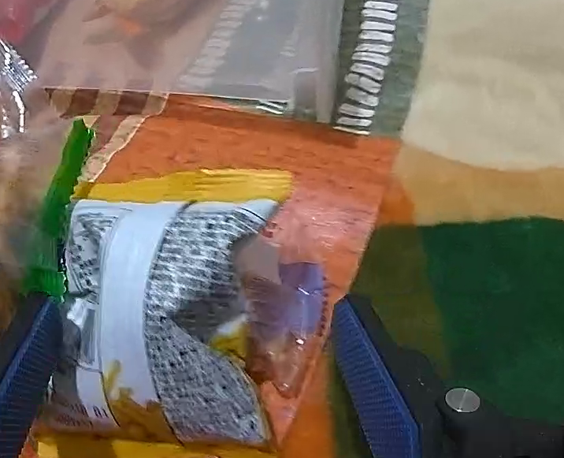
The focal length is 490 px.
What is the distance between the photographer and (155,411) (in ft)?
0.344

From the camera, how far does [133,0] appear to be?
152mm

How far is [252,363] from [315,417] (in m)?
0.023

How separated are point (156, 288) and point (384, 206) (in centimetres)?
9.0

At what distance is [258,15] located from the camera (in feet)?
0.497

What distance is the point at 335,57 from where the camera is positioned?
18.3cm

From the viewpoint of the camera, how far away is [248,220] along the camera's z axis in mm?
111

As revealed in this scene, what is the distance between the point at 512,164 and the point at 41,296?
0.166 metres

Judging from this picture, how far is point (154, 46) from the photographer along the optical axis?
0.571 ft

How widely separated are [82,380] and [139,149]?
0.104 m

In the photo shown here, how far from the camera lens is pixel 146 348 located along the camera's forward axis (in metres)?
0.101

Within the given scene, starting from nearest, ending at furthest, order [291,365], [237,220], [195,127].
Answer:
[237,220] → [291,365] → [195,127]

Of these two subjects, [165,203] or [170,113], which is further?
[170,113]

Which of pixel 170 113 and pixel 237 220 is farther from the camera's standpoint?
pixel 170 113

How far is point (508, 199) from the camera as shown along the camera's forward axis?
0.536 ft

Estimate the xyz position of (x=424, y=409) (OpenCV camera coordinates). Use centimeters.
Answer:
(2.6, 3.1, 7.9)

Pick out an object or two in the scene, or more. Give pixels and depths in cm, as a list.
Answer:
- patchwork bedspread (483, 101): 19.2 cm

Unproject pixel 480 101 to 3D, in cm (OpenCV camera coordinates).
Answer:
(8.7, -5.2, 19.2)
